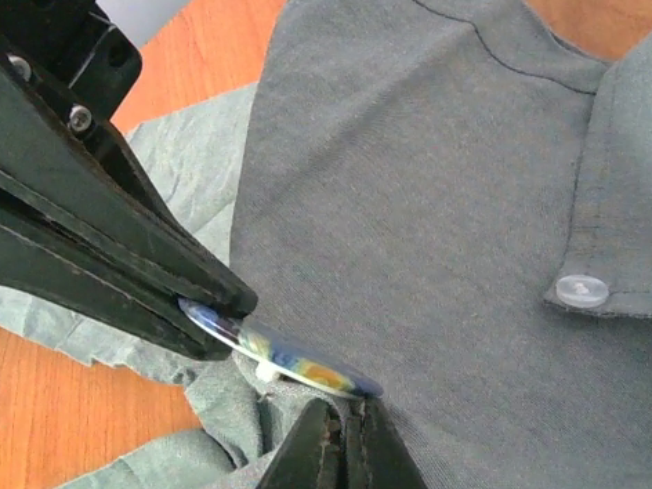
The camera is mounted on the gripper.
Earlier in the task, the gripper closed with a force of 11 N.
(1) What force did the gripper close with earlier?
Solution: 11 N
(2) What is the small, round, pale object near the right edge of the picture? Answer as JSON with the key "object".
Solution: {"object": "button"}
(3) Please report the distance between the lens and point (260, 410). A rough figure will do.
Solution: 201 mm
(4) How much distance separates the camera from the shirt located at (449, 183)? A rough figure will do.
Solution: 166 mm
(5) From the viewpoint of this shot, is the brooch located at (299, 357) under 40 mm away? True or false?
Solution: false
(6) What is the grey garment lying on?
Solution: An orange-brown wood-grain surface
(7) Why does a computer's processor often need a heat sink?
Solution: A heat sink draws heat away from the processor so it doesn't overheat.
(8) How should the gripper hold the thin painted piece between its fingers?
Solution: Gently but firmly, without scratching it
